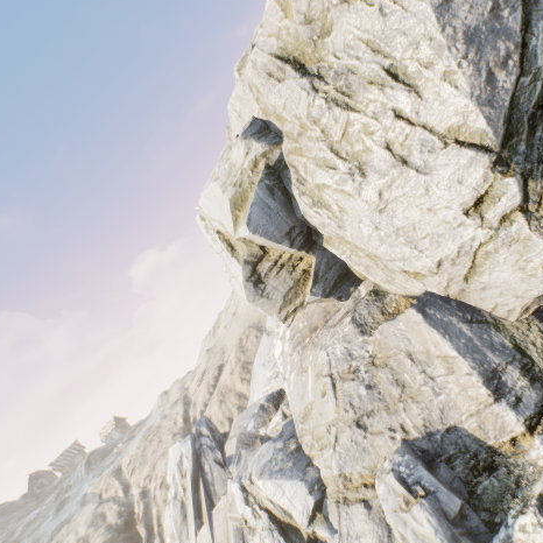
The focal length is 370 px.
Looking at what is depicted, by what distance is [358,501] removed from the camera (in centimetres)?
1286

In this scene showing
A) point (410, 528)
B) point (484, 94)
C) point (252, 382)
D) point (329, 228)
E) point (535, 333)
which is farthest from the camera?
point (252, 382)

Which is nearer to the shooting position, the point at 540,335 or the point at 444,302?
the point at 540,335

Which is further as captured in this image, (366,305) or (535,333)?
(366,305)

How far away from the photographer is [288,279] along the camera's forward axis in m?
18.9

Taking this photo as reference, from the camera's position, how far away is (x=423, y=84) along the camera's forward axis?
1053 cm

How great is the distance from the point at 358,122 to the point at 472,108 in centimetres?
372

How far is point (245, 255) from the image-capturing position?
18969mm

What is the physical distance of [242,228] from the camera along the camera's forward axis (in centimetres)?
1667

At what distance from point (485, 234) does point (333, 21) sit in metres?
8.18

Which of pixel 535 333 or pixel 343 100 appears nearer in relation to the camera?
pixel 535 333

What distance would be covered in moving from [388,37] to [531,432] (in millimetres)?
12113

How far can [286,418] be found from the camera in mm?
18260

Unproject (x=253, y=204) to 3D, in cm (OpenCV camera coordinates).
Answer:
(-69, -276, 1618)

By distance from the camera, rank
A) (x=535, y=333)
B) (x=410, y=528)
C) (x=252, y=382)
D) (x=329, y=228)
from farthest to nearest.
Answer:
(x=252, y=382)
(x=329, y=228)
(x=535, y=333)
(x=410, y=528)

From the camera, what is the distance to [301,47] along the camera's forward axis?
13.9 meters

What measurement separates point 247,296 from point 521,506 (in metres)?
14.1

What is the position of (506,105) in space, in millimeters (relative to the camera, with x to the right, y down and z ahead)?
(6145, -4299, 9552)

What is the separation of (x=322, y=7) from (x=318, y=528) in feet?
60.2

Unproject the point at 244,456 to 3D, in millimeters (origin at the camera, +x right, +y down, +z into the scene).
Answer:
(-1381, 9656, 18905)

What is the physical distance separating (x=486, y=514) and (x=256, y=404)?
12688 millimetres

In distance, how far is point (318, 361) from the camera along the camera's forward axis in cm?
1652

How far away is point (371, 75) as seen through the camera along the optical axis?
11.6 m
